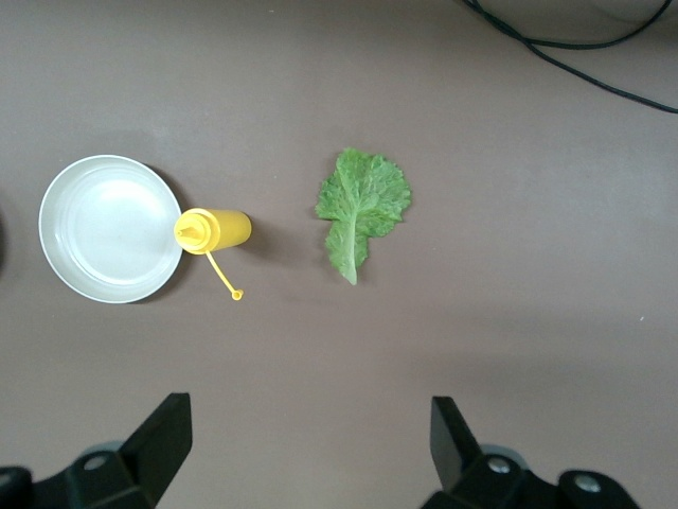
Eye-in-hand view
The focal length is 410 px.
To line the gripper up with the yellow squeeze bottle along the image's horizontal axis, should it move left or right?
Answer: Left
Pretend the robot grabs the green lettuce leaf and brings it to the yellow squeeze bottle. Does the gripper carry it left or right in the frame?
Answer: Left
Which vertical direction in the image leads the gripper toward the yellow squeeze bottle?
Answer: Up
